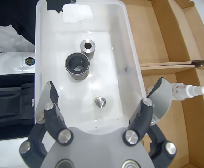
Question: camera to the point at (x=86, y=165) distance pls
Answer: 4.9 cm.

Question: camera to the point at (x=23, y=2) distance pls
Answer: 30.7 cm.

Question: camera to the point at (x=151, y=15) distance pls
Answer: 32.1 cm.

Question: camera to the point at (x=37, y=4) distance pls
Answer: 15.6 cm.

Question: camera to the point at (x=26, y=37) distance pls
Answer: 47.8 cm.

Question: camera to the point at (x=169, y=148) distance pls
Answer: 6.7 cm.

